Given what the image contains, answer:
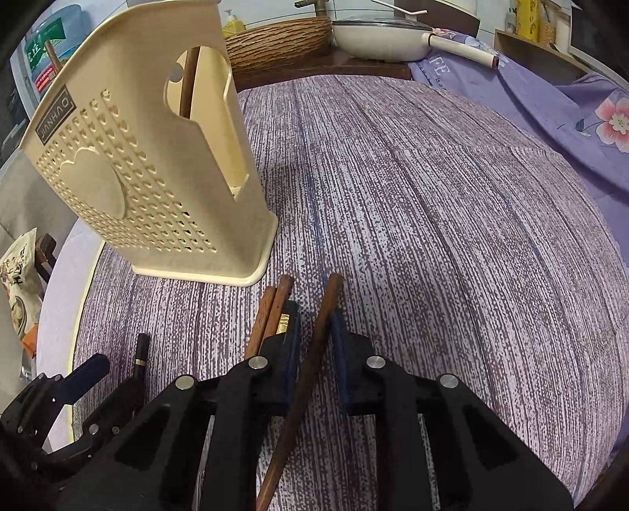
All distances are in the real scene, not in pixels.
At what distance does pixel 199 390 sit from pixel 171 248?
0.092 meters

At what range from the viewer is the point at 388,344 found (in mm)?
117

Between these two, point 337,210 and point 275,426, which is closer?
point 275,426

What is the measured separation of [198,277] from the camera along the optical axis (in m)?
0.154

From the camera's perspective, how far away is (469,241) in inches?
5.68

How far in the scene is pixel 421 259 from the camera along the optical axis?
143 mm

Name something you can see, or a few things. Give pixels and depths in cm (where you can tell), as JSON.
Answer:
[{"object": "single dark wooden chopstick", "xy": [310, 354], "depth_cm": 11.7}, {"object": "white pan", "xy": [377, 35]}, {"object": "woven basket", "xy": [279, 35]}]

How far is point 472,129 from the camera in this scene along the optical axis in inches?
9.09

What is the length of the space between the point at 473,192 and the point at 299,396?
0.655 feet

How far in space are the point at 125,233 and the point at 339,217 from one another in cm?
14.9

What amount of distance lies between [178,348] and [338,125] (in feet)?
0.886

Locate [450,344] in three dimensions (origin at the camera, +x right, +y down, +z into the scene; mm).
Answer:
(74, 50, 110)

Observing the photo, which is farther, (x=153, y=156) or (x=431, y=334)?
(x=431, y=334)

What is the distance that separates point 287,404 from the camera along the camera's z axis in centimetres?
6.4

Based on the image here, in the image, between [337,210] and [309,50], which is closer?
[337,210]

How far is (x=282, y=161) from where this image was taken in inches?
8.77

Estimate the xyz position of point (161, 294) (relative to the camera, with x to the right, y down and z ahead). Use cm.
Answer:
(-11.5, 3.1, 15.5)

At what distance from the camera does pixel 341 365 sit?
81mm
